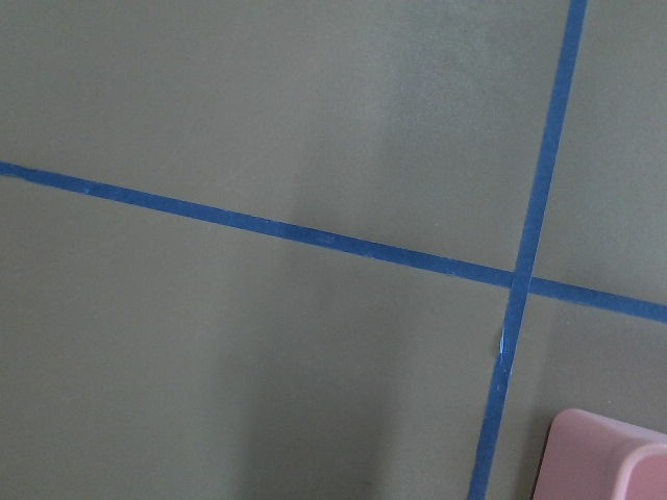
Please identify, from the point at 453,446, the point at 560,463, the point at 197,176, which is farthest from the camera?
the point at 197,176

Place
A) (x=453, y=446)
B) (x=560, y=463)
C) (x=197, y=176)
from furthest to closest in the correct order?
(x=197, y=176)
(x=453, y=446)
(x=560, y=463)

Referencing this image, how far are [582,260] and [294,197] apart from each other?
0.178m

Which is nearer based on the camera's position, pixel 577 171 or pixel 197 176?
pixel 577 171

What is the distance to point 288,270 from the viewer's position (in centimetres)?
30.5

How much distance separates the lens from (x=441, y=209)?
29.7 centimetres

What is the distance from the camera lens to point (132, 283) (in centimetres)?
31.6

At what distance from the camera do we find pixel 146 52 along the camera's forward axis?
1.078 ft

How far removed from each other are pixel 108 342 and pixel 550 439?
276 millimetres

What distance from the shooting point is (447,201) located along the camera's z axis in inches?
11.68

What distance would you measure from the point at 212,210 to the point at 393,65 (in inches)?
5.89

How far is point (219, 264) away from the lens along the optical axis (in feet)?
1.018

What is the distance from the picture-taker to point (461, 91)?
0.989 feet

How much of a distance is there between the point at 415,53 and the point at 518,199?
0.113m

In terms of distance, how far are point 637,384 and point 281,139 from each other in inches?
10.19

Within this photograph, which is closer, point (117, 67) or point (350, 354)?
point (350, 354)

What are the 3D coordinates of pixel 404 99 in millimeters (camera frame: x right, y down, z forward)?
(44, -94, 305)

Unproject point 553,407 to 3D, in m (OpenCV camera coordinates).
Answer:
(0.127, 0.093, 0.280)

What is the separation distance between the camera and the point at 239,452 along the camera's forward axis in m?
0.298

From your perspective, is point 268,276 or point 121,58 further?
point 121,58

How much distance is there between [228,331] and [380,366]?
98 millimetres

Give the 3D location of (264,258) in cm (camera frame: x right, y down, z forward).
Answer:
(-4.5, 0.7, 30.7)

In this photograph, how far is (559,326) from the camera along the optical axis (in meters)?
0.283
